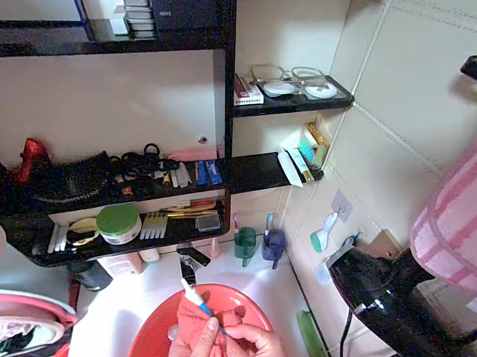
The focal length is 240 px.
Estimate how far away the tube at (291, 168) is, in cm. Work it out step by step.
Edges: (282, 149), (301, 187)
Physical size parallel to the image plane ≈ 10.1 cm
Apparent size = √((301 − 282)² + (187 − 149)²) = 42 px
Depth = focal length × physical size ÷ apparent size = 240 × 10.1 ÷ 42 = 57.7 cm
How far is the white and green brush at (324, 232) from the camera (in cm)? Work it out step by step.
Edges: (333, 212), (318, 252)
Physical size parallel to the image plane ≈ 11.0 cm
Apparent size = √((333 − 318)² + (252 − 212)²) = 43 px
Depth = focal length × physical size ÷ apparent size = 240 × 11.0 ÷ 43 = 61.4 cm
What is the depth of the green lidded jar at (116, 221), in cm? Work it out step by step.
Edges: (96, 224), (142, 224)
Physical size parallel to the image plane ≈ 11.2 cm
Apparent size = 142 − 96 = 46 px
Depth = focal length × physical size ÷ apparent size = 240 × 11.2 ÷ 46 = 58.4 cm
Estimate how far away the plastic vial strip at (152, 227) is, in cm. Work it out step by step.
Edges: (154, 212), (154, 238)
Physical size parallel to the image plane ≈ 7.1 cm
Apparent size = 238 − 212 = 26 px
Depth = focal length × physical size ÷ apparent size = 240 × 7.1 ÷ 26 = 65.5 cm
